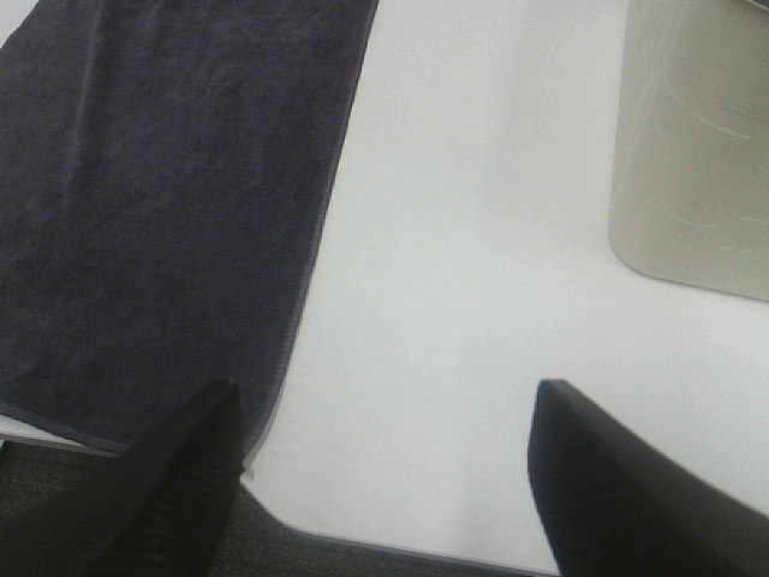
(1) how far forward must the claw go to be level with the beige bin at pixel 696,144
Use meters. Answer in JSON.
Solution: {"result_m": 0.196}
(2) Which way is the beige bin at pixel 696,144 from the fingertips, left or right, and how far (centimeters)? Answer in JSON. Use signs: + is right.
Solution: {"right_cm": 15.8}
